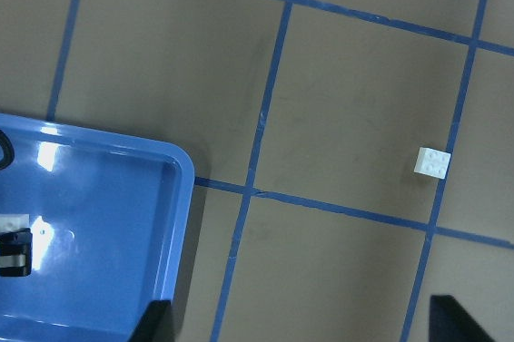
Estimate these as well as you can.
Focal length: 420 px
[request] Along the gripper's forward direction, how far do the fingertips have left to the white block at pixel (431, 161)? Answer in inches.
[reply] Around 14 in
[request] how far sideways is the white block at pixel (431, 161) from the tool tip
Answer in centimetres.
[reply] Right: 19 cm
